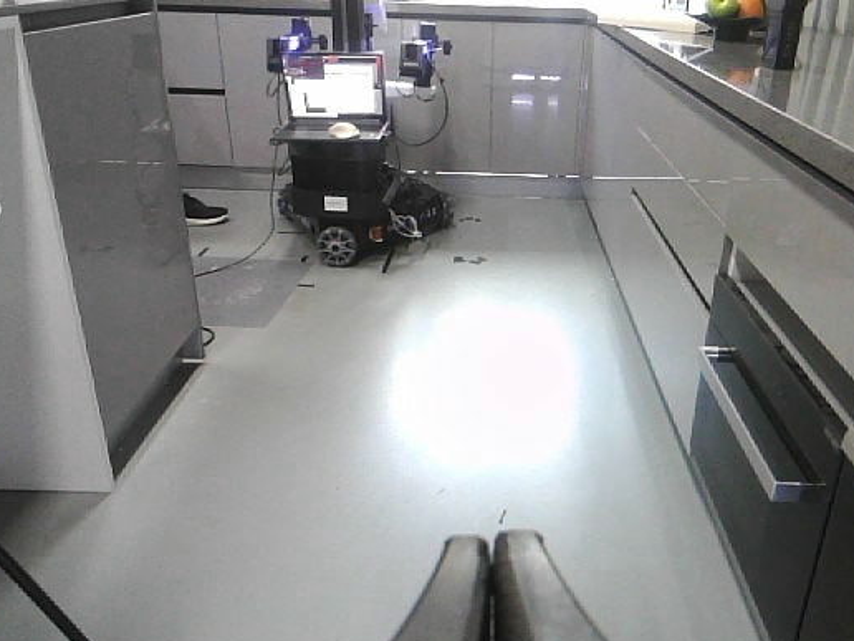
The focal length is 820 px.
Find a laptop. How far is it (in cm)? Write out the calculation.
Location: (333, 86)
Opposite edges: (287, 95), (384, 95)
Apparent size = 384 - 287 = 97 px
True size ≈ 34.9 cm
Distance = focal length · true size / apparent size = 820 · 34.9 / 97 = 295.0 cm
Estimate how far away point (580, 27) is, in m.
3.547
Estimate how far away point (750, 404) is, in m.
1.295
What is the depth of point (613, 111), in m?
2.769
